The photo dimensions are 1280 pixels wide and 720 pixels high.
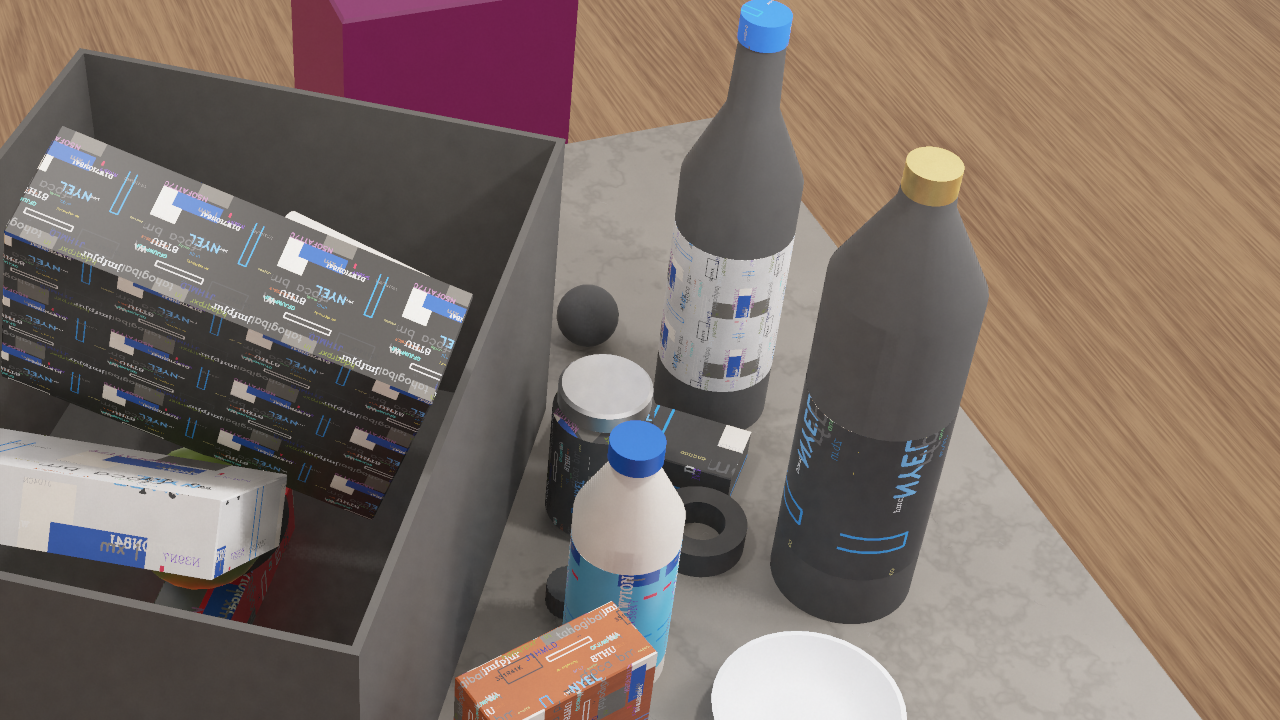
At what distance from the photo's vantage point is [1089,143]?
3.086 metres

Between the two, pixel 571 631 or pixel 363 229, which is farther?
pixel 363 229

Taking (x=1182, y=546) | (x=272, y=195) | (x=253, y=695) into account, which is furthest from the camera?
(x=1182, y=546)

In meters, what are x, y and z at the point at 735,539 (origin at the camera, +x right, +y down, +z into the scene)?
(0.059, 0.110, 1.163)

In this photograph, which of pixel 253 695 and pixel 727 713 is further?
pixel 727 713

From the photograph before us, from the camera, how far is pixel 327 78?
93.76 inches

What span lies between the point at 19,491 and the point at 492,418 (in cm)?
26.3

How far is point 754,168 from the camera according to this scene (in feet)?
3.688

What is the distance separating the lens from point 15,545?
90.0 centimetres

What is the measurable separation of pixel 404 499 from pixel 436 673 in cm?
18.0

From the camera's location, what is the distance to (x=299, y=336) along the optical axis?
87.6 centimetres

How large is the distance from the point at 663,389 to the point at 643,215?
0.215 m

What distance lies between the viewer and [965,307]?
997mm

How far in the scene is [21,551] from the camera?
1.128 meters

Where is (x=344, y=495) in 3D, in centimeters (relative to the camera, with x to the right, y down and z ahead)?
(-15.6, 7.2, 100.1)

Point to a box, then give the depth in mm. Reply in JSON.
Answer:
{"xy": [220, 323], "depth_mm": 874}

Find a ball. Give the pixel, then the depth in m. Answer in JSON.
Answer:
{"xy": [587, 315], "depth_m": 1.282}

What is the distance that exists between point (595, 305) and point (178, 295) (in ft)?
1.491

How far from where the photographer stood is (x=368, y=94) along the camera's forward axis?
2.333 metres
